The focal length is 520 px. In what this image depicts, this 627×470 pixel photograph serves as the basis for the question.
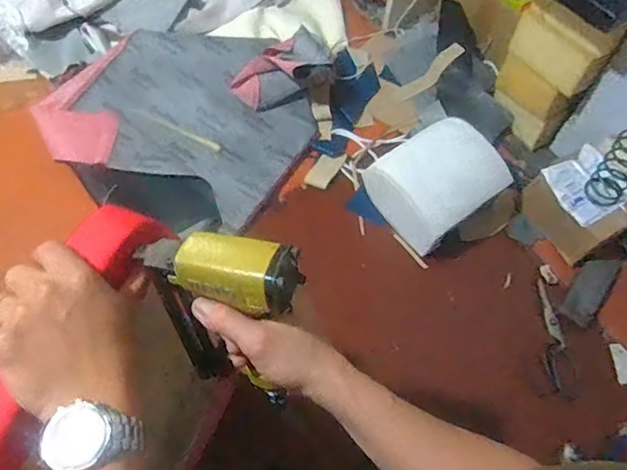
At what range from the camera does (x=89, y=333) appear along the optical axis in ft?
1.180

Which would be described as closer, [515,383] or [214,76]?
[515,383]

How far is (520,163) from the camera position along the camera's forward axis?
105.2 centimetres

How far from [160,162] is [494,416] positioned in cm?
74.7

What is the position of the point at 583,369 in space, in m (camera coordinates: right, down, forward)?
(0.440, 0.219, 0.873)

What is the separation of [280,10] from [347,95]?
0.287m

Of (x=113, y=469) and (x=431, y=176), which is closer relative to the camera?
(x=113, y=469)

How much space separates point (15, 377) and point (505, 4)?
3.569 ft

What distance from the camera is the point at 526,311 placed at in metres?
0.910

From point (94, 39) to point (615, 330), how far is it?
3.830 ft

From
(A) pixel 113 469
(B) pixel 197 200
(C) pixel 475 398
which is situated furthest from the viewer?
(B) pixel 197 200

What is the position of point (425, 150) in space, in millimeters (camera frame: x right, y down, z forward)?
(189, -142, 890)

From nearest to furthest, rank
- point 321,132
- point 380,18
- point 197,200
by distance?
point 197,200 → point 321,132 → point 380,18

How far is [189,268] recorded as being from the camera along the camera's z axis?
393 millimetres

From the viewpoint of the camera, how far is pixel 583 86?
92.7cm

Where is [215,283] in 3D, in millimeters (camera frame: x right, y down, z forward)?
(-73, 36, 388)

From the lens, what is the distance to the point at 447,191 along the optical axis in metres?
0.888

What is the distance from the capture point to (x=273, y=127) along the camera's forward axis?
41.59 inches

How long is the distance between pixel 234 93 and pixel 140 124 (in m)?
0.202

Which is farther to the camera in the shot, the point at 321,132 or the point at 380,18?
the point at 380,18

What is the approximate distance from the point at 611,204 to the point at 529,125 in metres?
0.226

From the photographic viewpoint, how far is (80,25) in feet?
3.636

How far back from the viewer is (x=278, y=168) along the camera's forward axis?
999 millimetres
